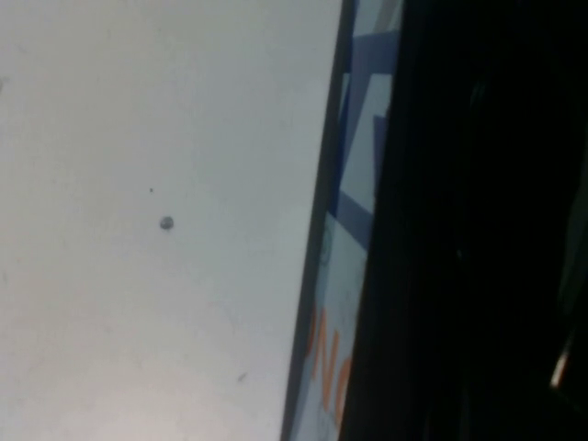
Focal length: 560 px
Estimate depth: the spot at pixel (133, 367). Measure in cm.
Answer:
14.7 cm
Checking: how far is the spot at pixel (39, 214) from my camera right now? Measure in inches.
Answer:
5.2 in
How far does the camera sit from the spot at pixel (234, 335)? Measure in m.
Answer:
0.149 m
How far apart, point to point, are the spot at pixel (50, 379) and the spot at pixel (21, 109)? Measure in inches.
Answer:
2.7 in
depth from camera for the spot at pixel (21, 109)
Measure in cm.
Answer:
12.6 cm
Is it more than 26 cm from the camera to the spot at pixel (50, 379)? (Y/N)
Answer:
N
